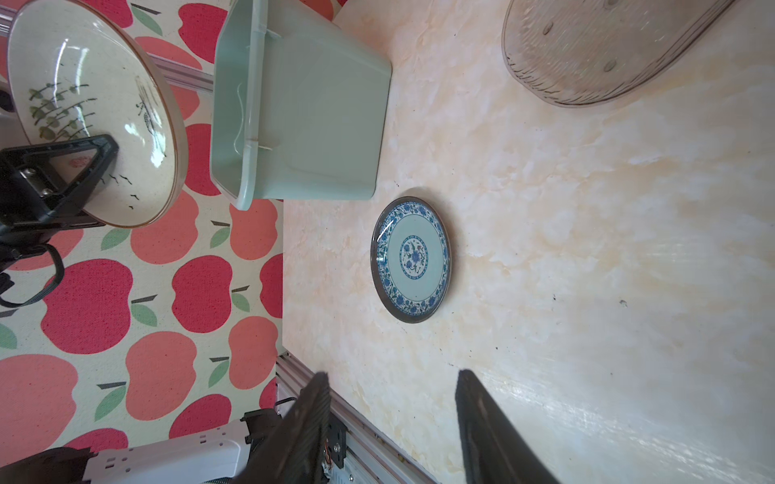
Projected onto the approach axis, the distance from the fingertips to the cream plate at (90, 86) comes to 22.8 centimeters.
From the hand's current position, the cream plate at (90, 86) is to the left.
Going by the hand-eye camera, the hand must shift toward the cream plate at (90, 86) up.
Projected onto the approach axis, the distance from the fingertips to the blue-patterned plate at (410, 243) comes to 25.5 centimeters.
